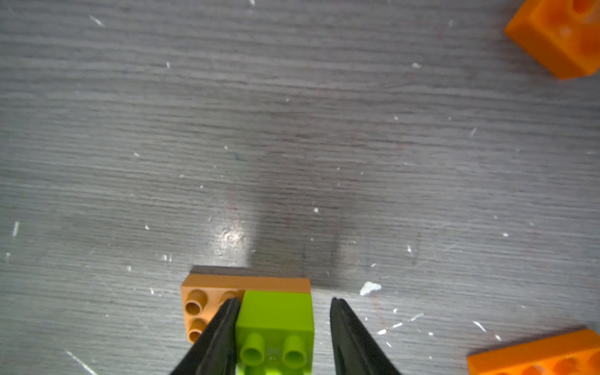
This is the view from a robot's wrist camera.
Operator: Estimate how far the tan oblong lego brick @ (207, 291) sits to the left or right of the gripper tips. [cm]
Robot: About 4.0 centimeters left, I think.
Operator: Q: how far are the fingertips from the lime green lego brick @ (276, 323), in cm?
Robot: 1.9 centimeters.
